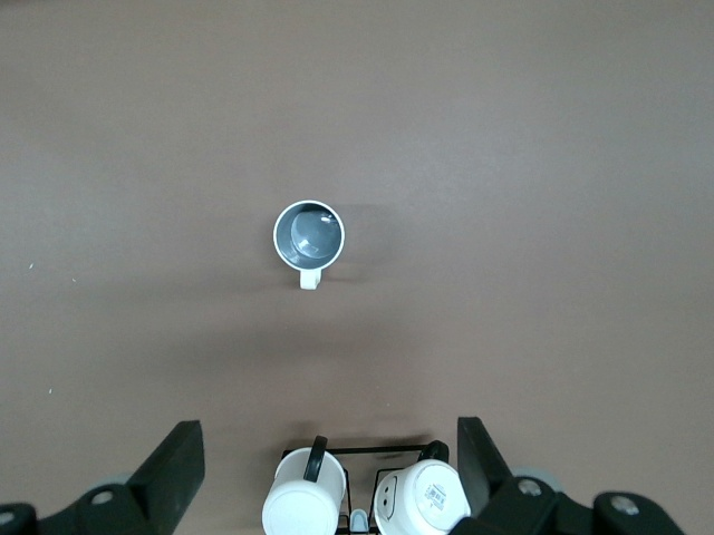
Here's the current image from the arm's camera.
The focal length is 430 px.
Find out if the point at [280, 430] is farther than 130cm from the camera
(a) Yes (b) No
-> b
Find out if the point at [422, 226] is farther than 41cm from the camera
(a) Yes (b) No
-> a
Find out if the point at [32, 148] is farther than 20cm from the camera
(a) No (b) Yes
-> b
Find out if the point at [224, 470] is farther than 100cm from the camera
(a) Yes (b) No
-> b
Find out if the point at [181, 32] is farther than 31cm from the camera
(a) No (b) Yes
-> b
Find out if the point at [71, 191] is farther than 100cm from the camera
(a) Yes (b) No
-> b
